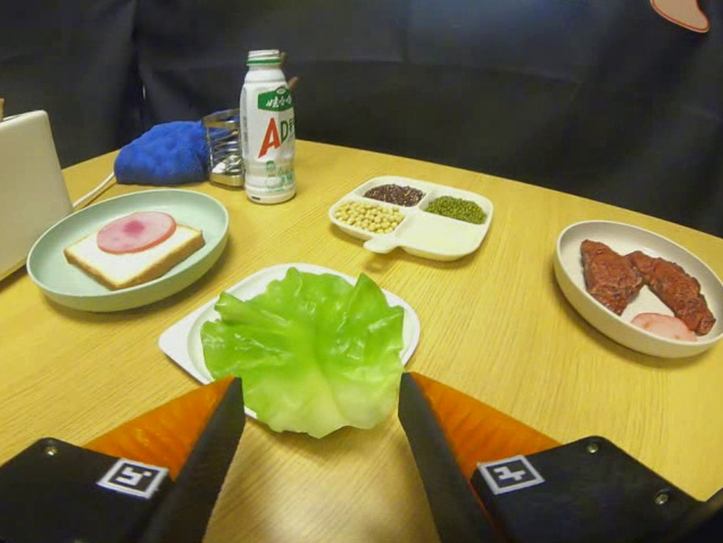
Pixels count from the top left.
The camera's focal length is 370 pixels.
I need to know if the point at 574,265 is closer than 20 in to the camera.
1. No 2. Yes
2

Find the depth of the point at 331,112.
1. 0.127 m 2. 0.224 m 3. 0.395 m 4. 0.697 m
4

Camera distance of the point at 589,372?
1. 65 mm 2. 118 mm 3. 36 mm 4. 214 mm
4

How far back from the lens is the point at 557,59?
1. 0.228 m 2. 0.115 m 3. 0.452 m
3

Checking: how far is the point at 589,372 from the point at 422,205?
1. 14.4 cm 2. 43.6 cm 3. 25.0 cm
3

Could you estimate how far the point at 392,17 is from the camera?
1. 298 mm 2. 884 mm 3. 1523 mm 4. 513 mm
4

